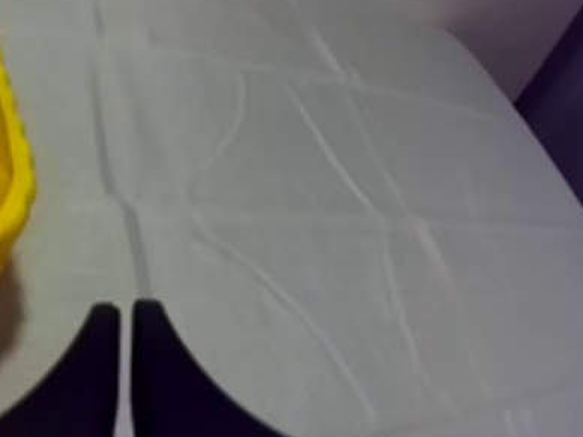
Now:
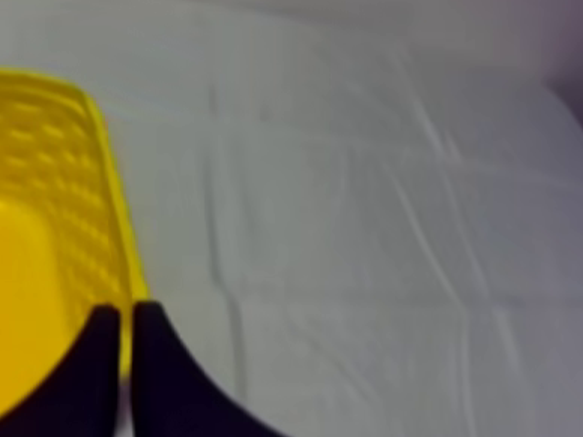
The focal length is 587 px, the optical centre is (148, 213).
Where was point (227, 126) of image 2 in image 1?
[115, 47]
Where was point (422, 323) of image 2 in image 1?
[340, 235]
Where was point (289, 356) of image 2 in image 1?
[197, 267]
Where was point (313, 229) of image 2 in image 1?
[212, 141]
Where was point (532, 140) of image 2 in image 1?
[434, 73]
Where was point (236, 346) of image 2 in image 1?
[137, 256]
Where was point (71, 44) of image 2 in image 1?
out of view
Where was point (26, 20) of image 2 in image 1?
out of view
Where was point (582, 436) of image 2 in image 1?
[525, 350]
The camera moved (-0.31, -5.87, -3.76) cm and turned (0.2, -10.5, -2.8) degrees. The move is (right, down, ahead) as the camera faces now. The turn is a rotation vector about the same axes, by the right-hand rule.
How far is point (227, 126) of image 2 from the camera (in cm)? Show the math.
Same point in image 1: (115, 47)
Lens distortion: too large to triangulate
Depth by eye ≈ 49.8 cm
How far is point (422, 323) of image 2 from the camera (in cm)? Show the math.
Same point in image 1: (340, 235)
Lens distortion: too large to triangulate
Depth by eye ≈ 40.1 cm
